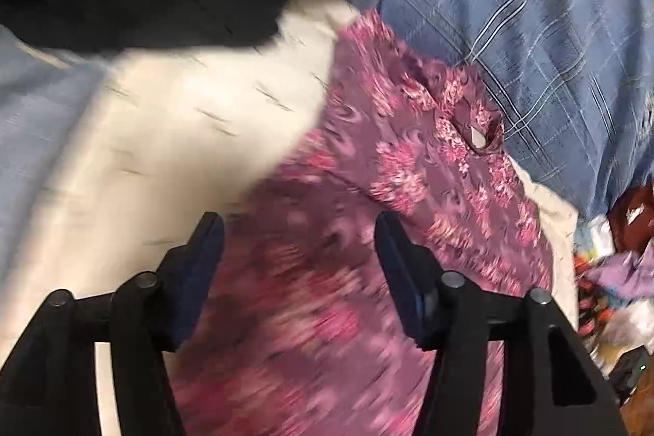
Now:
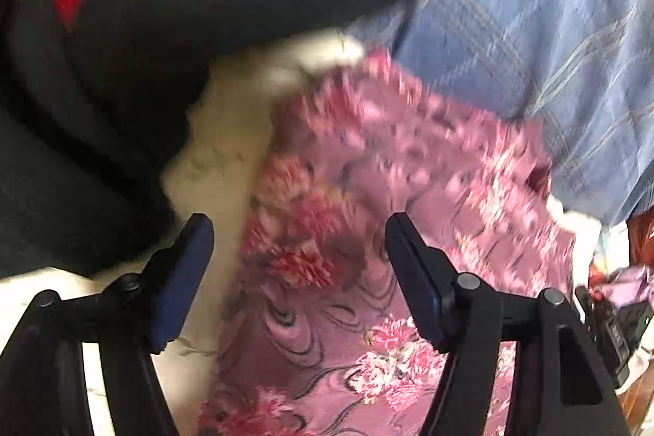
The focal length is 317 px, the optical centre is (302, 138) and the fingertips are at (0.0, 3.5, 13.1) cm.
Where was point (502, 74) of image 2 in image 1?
[443, 31]
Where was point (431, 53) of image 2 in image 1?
[399, 16]
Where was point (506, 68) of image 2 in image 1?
[445, 27]
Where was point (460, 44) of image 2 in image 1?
[414, 10]
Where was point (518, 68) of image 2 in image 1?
[453, 27]
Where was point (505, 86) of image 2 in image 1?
[447, 40]
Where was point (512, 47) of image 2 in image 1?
[445, 13]
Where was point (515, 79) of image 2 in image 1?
[453, 36]
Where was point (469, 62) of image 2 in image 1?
[420, 22]
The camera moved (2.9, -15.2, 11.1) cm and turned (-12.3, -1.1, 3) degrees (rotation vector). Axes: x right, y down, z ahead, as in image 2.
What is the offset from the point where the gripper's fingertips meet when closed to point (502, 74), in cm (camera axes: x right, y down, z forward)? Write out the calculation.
Match in image 1: (443, 31)
Lens distortion: too large to triangulate
Depth by eye: about 16.7 cm
Right of the camera: about 12.6 cm
Down from the camera: about -4.0 cm
From the fingertips = (right, down, depth) - fingertips = (12.6, -4.0, 16.7) - (0.0, 3.5, 13.1) = (12.6, -7.5, 3.6) cm
Between the fingers? no
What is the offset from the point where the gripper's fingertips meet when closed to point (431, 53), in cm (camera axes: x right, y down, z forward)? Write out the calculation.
Match in image 1: (399, 16)
Lens distortion: too large to triangulate
Depth by eye: about 16.3 cm
Right of the camera: about 7.2 cm
Down from the camera: about -4.8 cm
From the fingertips = (right, down, depth) - fingertips = (7.2, -4.8, 16.3) - (0.0, 3.5, 13.1) = (7.2, -8.3, 3.2) cm
Between the fingers? no
